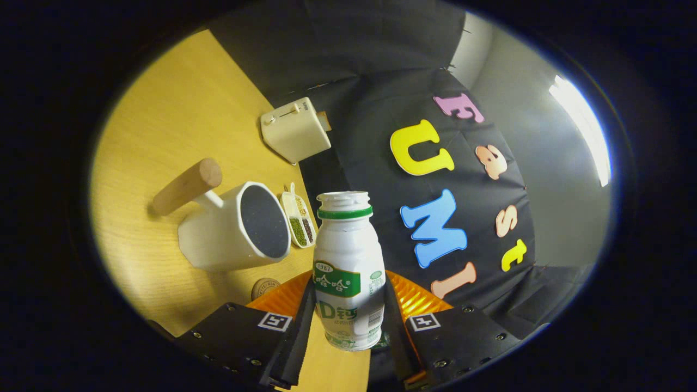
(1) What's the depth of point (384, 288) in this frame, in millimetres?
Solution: approx. 117 millimetres
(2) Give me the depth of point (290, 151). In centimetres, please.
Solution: approx. 49.7 centimetres
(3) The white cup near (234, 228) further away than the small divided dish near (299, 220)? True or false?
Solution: false
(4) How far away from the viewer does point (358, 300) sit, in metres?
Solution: approx. 0.103 metres
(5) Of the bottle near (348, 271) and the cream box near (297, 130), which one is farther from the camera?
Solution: the cream box
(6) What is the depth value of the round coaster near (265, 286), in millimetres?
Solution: approx. 185 millimetres
